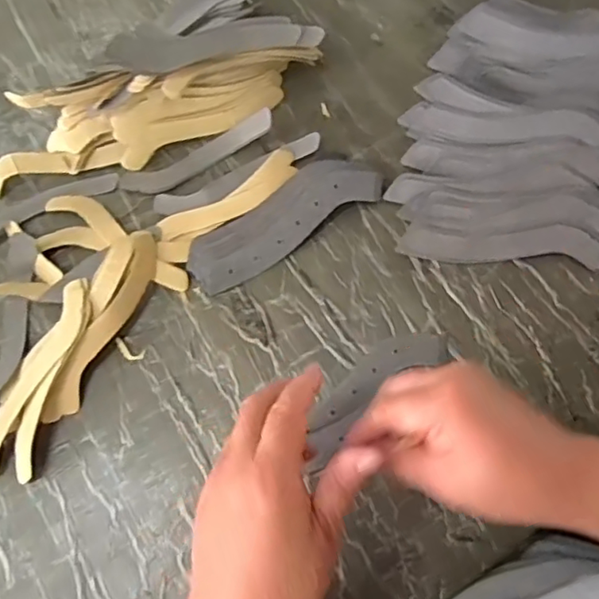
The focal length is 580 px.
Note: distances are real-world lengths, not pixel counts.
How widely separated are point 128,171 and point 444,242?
0.914 feet

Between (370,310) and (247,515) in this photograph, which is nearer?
(247,515)

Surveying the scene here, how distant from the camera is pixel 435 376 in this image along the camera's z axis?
12.33 inches

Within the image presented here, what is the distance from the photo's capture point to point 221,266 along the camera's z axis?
46.5cm

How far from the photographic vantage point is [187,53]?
0.481 meters

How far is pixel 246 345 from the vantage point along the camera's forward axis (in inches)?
17.82

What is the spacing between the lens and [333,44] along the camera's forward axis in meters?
0.523

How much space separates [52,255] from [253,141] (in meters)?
0.191

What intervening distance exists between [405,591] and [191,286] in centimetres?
26.9

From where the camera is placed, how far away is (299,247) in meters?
0.467

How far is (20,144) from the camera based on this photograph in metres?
0.540

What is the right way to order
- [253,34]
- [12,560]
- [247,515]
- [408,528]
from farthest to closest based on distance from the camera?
[253,34], [12,560], [408,528], [247,515]

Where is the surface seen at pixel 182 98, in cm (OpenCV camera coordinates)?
(-9.7, -16.9, 48.8)

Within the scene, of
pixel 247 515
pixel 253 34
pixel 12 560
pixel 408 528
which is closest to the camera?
pixel 247 515

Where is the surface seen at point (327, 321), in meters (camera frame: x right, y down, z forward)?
(0.023, 0.016, 0.447)

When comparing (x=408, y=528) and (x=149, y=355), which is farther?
(x=149, y=355)

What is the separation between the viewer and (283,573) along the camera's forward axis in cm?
28.7

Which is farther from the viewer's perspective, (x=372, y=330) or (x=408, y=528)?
(x=372, y=330)

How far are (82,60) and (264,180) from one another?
0.774 ft

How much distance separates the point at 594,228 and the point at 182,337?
0.328 meters

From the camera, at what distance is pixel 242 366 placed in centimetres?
44.8

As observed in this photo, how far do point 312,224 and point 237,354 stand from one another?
11.8cm

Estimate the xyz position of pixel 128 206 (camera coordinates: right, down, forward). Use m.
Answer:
(-0.144, -0.081, 0.508)
